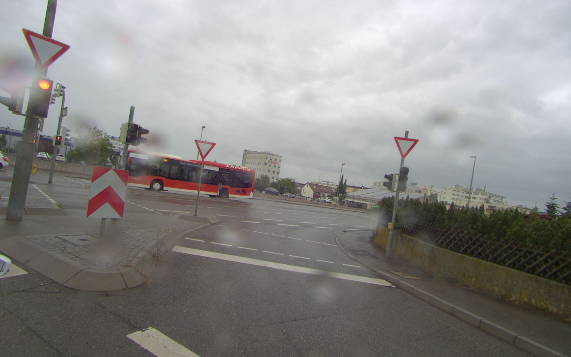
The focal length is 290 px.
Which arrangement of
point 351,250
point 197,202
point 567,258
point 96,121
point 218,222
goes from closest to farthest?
point 96,121 < point 567,258 < point 351,250 < point 218,222 < point 197,202

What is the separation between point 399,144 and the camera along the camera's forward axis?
1015 cm

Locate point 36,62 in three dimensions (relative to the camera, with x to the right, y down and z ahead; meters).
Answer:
(-5.41, -2.56, 6.33)

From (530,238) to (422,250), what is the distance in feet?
9.29

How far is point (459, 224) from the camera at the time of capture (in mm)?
7628

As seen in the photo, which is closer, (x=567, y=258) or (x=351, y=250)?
(x=567, y=258)

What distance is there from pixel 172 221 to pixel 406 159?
8.37 metres

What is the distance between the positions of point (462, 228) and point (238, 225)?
25.8 feet

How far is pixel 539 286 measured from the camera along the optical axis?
5.69m

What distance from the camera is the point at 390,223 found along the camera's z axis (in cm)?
1189

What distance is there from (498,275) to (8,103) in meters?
11.0

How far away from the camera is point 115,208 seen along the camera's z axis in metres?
4.56

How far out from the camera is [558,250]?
18.4ft

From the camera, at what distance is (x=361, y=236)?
1619 cm

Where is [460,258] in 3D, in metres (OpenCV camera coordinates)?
(4.36, 1.75, 7.38)

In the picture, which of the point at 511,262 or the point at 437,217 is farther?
the point at 437,217

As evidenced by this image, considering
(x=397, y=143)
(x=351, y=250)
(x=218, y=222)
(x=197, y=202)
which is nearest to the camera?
(x=397, y=143)

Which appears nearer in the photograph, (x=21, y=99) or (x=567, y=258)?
(x=567, y=258)

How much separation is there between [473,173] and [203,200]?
26.6 metres

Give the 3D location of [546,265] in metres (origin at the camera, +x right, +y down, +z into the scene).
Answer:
(5.03, 1.48, 5.69)

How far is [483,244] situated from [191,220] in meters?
9.30

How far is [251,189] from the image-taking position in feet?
95.8

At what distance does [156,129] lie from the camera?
15.4 feet
